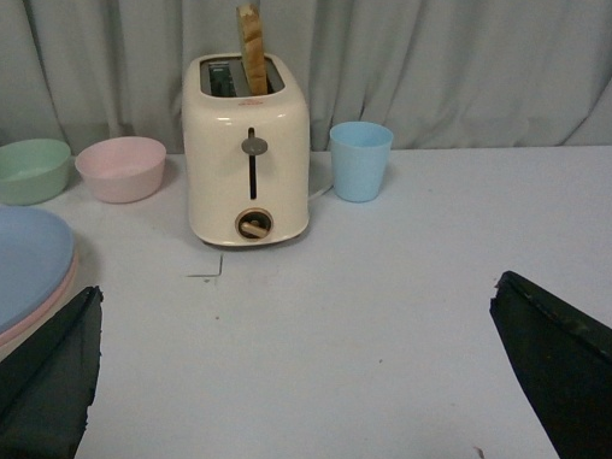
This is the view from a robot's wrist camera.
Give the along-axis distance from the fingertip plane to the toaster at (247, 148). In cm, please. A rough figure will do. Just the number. 32
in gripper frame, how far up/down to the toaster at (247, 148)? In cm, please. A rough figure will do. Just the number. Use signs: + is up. -13
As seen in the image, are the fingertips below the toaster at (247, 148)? yes
